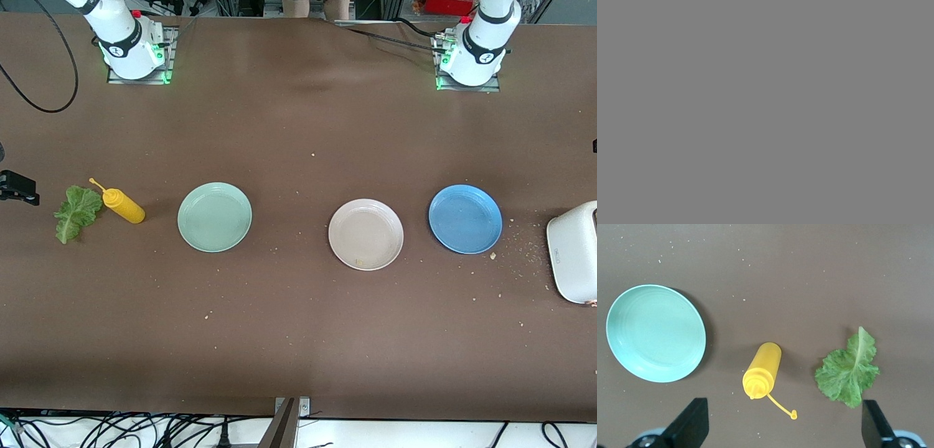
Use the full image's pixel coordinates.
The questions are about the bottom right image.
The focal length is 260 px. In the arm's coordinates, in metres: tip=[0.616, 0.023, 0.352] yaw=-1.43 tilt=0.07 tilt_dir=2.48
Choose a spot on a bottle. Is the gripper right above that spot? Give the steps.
Bottle: at (762, 370)
Going straight down, the gripper lands at: (806, 312)
Offset right in the image ≈ -0.062 m
Offset up in the image ≈ -0.065 m
Image right, in the arm's axes = (cos(yaw), sin(yaw)) = (cos(-1.43), sin(-1.43)) = (0.140, -0.990)
Image up, in the arm's axes = (-sin(yaw), cos(yaw)) = (0.990, 0.140)
Move = offset right * image right + offset up * image up = -0.062 * (0.140, -0.990) + (-0.065) * (0.990, 0.140) = (-0.073, 0.052) m
Target = tip + move = (0.616, 0.023) + (-0.073, 0.052) = (0.543, 0.075) m
Distance to move = sqrt((-0.073)^2 + 0.052^2) = 0.090 m
Lined up (within 0.02 m)? 0.090 >= 0.02, so no
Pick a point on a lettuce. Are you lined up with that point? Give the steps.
Lettuce: at (848, 371)
Going straight down, the gripper lands at: (806, 312)
Offset right in the image ≈ 0.082 m
Offset up in the image ≈ -0.115 m
Image right, in the arm's axes = (cos(yaw), sin(yaw)) = (cos(-1.43), sin(-1.43)) = (0.140, -0.990)
Image up, in the arm's axes = (-sin(yaw), cos(yaw)) = (0.990, 0.140)
Move = offset right * image right + offset up * image up = 0.082 * (0.140, -0.990) + (-0.115) * (0.990, 0.140) = (-0.102, -0.097) m
Target = tip + move = (0.616, 0.023) + (-0.102, -0.097) = (0.514, -0.074) m
Distance to move = sqrt((-0.102)^2 + (-0.097)^2) = 0.141 m
Lined up (within 0.02 m)? 0.141 >= 0.02, so no
